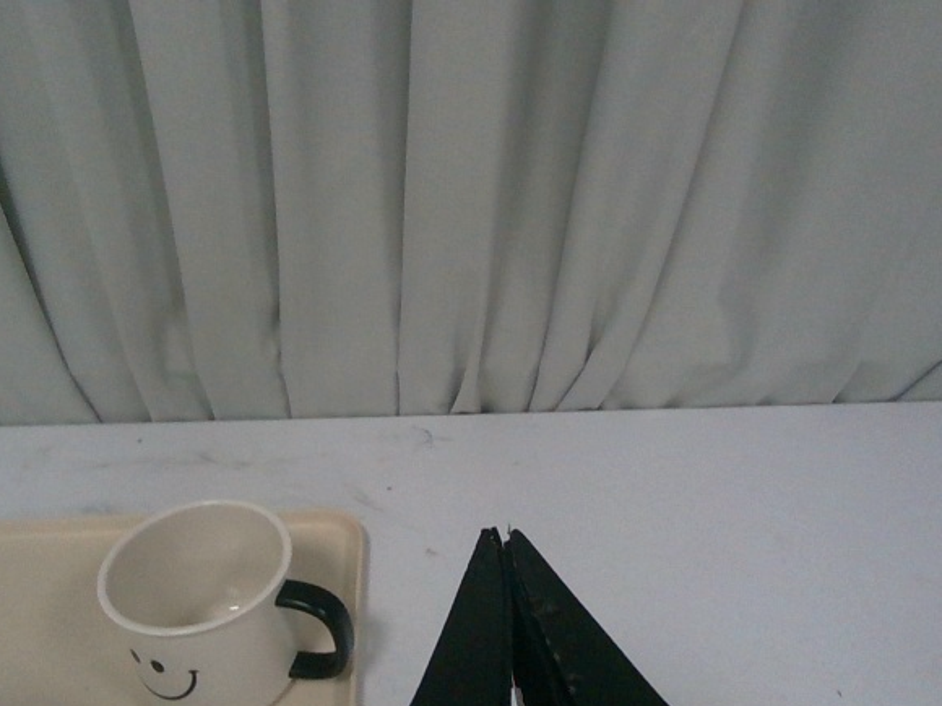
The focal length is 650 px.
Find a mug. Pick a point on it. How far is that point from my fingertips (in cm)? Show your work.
Where the fingertips would meet: at (474, 542), depth ≈ 10.0 cm
Mug: at (197, 588), depth ≈ 38.3 cm
Ahead = object depth − fingertip depth = 38.3 − 10.0 = 28.3 cm
Right of the fingertips ≈ -14.2 cm
Down from the fingertips ≈ 9.1 cm
Straight-line distance = √(ahead² + right² + down²) = √(28.3² + (-14.2)² + 9.1²) = 32.9 cm
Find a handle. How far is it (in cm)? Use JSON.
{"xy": [301, 596], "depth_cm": 31.8}
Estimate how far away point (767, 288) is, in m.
0.522
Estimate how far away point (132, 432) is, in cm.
58.2
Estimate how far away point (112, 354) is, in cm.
54.2
